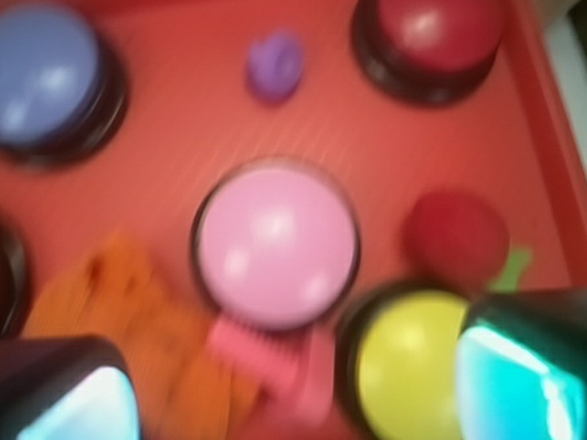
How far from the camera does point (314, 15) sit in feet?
0.845

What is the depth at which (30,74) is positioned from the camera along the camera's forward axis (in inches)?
8.22

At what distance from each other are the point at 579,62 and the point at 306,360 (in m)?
0.261

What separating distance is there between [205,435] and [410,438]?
0.305 ft

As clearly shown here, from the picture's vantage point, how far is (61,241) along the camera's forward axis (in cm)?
23.0

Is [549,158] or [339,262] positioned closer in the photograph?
[339,262]

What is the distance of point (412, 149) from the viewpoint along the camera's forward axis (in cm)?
24.9

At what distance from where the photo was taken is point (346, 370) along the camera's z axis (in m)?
0.208

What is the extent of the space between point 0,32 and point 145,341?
0.571 feet

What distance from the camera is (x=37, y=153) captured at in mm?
223

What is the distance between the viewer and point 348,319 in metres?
0.218

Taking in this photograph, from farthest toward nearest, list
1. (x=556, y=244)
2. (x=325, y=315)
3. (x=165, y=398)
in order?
(x=556, y=244), (x=325, y=315), (x=165, y=398)

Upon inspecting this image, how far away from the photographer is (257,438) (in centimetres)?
22.1

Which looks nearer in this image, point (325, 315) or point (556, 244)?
point (325, 315)

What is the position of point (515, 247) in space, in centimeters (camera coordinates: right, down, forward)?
(12.7, 1.6, 24.5)

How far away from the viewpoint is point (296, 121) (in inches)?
9.73

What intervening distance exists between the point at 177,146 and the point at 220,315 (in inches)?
3.79

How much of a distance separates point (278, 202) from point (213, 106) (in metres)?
0.078

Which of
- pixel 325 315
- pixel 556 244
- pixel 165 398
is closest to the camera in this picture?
pixel 165 398

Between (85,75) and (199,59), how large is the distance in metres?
0.065

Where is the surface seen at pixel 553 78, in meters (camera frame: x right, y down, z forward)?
(0.154, -0.084, 0.246)

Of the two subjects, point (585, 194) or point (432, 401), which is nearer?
point (432, 401)

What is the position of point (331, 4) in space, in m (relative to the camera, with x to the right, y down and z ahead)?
(0.023, -0.132, 0.259)
